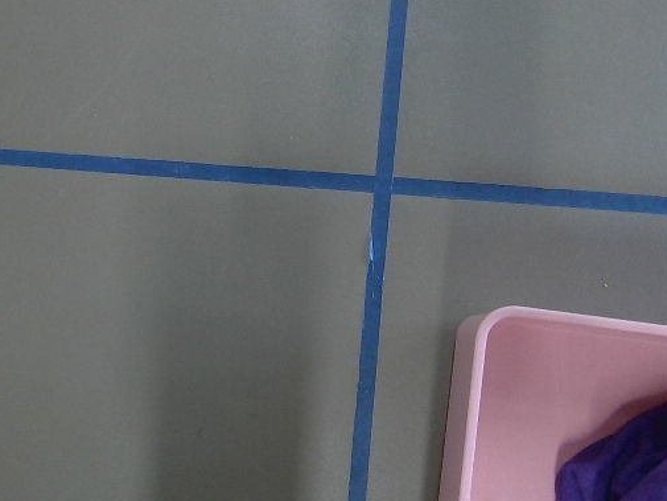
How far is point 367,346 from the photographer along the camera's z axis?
0.35 m

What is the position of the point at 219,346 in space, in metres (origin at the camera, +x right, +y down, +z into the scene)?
(-0.067, 0.057, 0.357)

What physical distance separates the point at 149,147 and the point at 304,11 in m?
0.12

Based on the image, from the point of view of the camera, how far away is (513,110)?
354 mm

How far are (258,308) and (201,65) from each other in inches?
5.92

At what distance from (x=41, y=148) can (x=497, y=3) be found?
28.7cm

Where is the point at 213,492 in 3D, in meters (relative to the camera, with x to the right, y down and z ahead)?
(-0.070, 0.140, 0.354)

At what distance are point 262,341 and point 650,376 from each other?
0.705 ft

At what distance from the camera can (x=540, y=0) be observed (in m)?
0.36

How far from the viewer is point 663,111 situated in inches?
13.81

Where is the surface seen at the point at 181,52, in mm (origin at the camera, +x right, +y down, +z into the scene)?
(-92, -120, 363)

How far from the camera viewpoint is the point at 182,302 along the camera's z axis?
1.177ft

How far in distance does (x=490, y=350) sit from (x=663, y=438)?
0.305ft

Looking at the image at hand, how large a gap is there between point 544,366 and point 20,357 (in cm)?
30.6

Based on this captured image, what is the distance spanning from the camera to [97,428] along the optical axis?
35.8 cm

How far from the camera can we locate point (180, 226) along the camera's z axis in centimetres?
36.0

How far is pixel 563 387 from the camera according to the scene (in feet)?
1.13

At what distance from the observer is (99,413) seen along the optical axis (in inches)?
14.10
